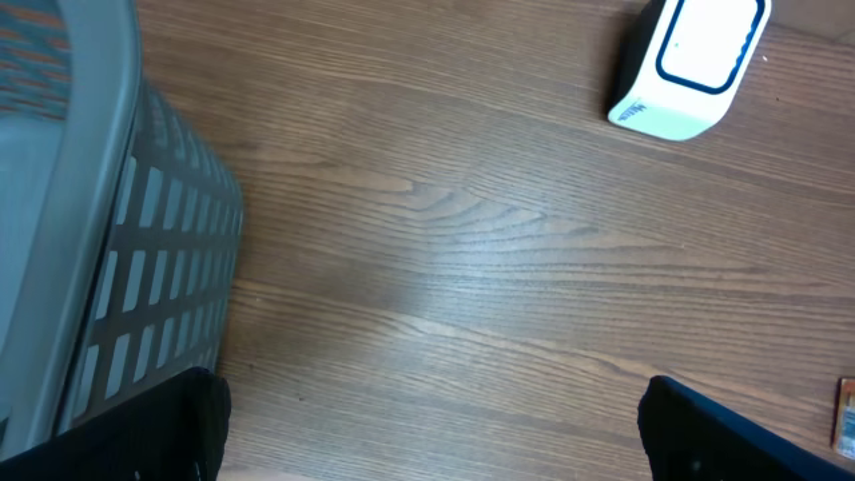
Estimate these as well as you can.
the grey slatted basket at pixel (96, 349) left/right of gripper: left
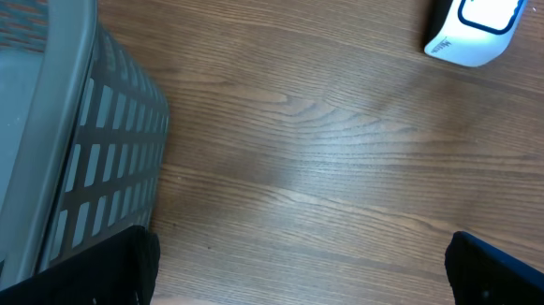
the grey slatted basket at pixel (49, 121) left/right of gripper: left
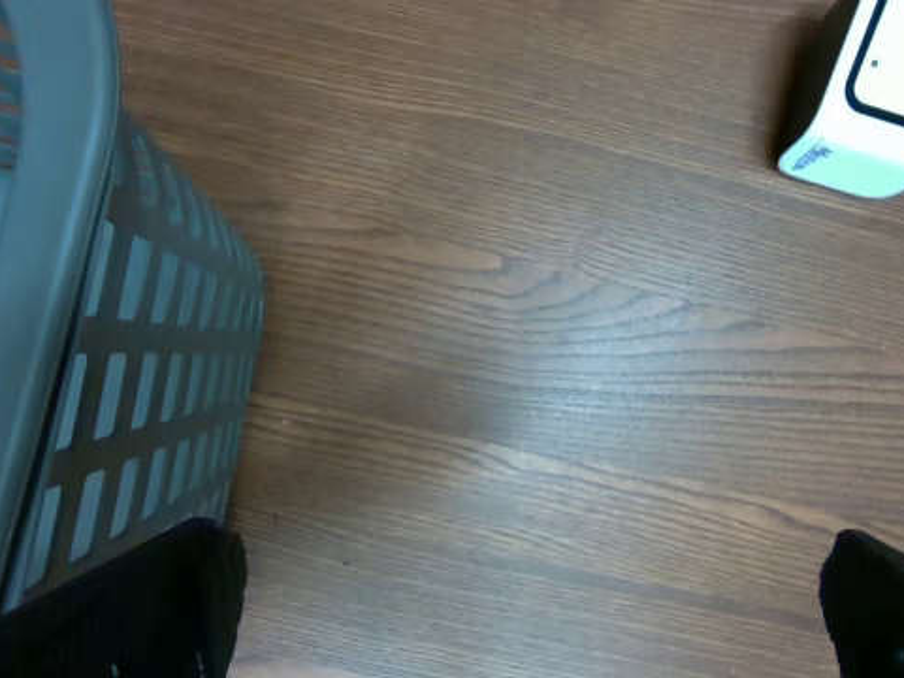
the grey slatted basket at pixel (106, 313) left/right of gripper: left
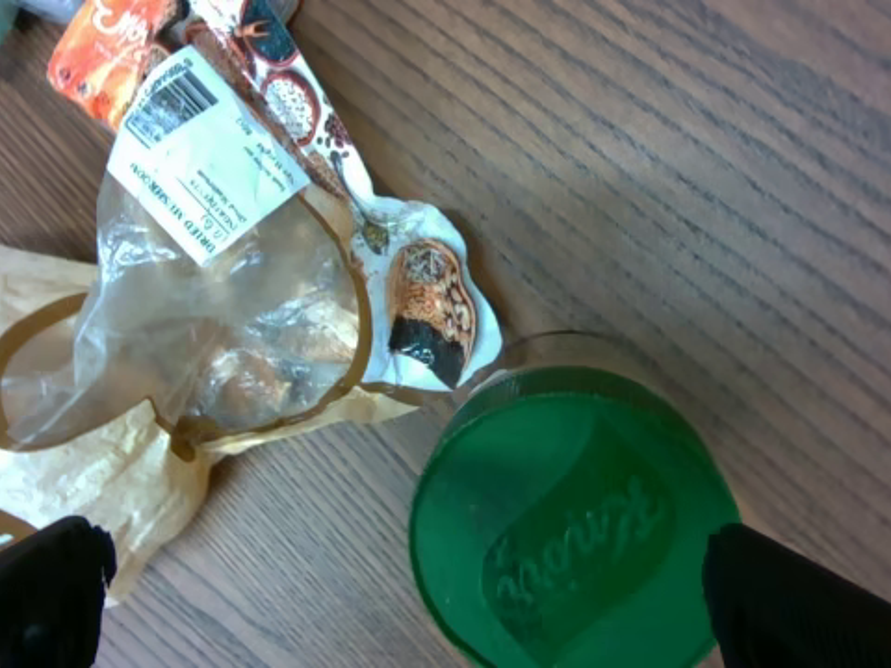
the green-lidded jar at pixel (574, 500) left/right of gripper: right
